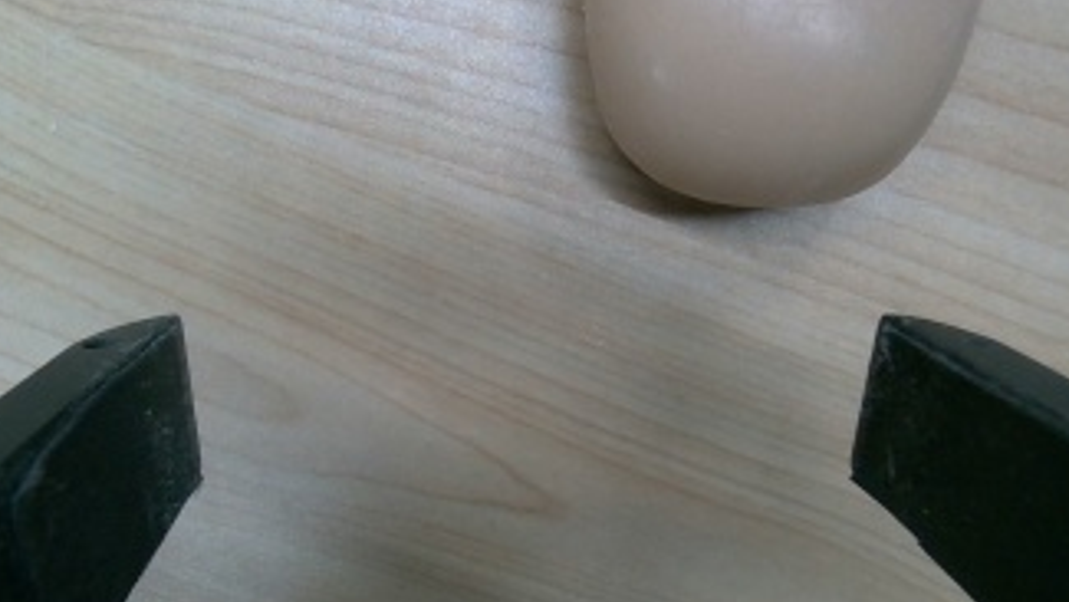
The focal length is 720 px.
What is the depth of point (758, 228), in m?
0.124
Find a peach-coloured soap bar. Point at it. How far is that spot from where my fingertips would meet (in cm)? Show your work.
Where the fingertips would meet: pixel (542, 363), depth ≈ 11.2 cm
Peach-coloured soap bar: pixel (777, 60), depth ≈ 9.6 cm
Forward = object depth − fingertip depth = 9.6 − 11.2 = -1.6 cm
Right of the fingertips ≈ 3.1 cm
Down from the fingertips ≈ -4.2 cm
Distance = √(forward² + right² + down²) = √((-1.6)² + 3.1² + (-4.2)²) = 5.5 cm
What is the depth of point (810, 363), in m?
0.127
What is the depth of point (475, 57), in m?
0.119
